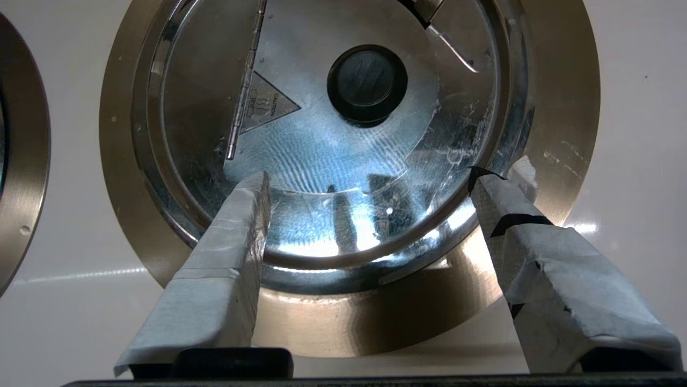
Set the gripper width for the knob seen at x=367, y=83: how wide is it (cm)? Just about 4.2 centimeters.
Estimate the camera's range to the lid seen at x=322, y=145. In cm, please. The camera is 20.3 centimeters from the lid seen at x=322, y=145.
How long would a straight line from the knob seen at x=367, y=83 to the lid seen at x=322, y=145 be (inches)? About 1.7 inches, straight-line.
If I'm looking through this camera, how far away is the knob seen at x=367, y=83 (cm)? It's roughly 18.7 centimeters from the lens.
